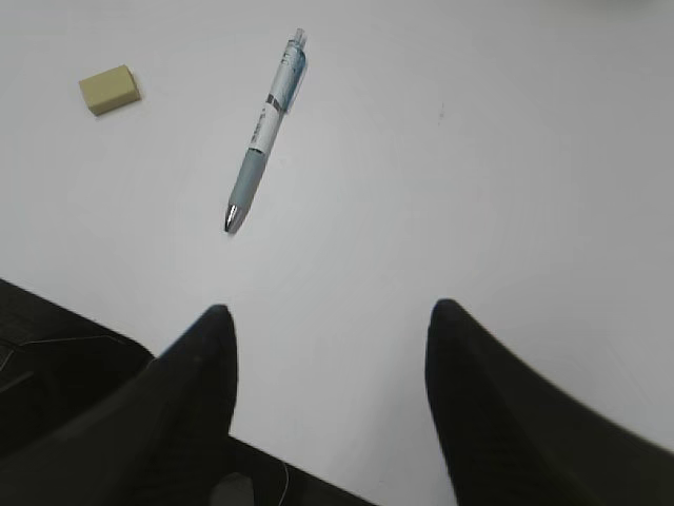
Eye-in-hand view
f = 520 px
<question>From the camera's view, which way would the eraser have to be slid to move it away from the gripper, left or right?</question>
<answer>Left</answer>
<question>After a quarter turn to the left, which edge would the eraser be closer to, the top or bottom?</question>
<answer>Bottom</answer>
